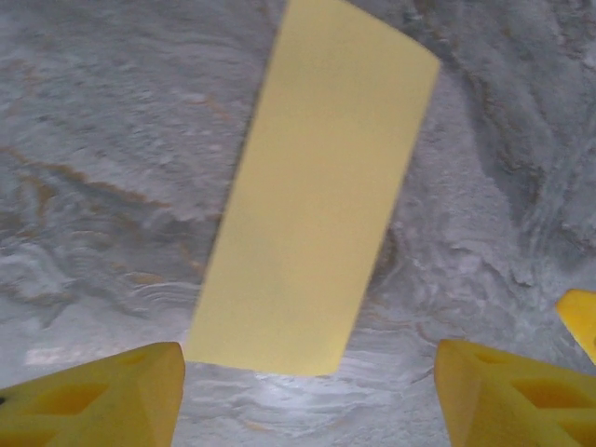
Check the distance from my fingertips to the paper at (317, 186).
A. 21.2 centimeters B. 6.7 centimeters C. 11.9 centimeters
C

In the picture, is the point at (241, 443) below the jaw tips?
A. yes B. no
A

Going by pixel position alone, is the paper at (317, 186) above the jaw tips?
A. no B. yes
B

